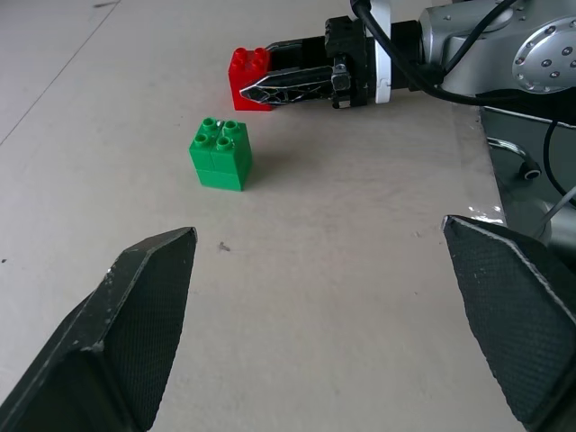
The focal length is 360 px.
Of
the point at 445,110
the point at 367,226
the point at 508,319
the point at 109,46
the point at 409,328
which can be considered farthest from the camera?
the point at 109,46

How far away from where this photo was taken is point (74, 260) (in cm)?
23.3

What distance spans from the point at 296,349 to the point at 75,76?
0.324 meters

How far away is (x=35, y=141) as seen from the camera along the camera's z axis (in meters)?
0.289

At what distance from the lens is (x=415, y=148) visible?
10.58 inches

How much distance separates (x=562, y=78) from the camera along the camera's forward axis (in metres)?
0.224

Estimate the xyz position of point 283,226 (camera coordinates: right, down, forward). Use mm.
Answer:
(-3, 5, 240)

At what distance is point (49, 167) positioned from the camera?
0.275 metres

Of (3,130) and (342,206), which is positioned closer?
(342,206)

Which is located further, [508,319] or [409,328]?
[409,328]

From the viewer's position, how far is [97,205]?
25.9 centimetres

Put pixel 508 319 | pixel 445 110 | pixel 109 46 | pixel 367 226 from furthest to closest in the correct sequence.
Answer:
pixel 109 46 > pixel 445 110 > pixel 367 226 > pixel 508 319

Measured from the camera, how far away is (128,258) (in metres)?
0.072

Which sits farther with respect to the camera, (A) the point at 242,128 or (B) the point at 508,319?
(A) the point at 242,128

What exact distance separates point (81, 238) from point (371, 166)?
213mm

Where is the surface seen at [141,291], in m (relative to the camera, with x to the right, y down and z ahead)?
(-0.028, 0.014, 0.069)

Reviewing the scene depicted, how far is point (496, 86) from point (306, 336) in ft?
0.689

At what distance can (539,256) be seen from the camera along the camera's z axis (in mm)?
68

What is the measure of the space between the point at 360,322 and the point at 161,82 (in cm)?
27.2

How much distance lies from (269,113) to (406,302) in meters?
0.186

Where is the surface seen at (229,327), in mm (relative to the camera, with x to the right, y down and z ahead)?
(-33, 62, 201)

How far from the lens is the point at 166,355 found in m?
0.079

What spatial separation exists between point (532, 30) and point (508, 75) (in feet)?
0.093
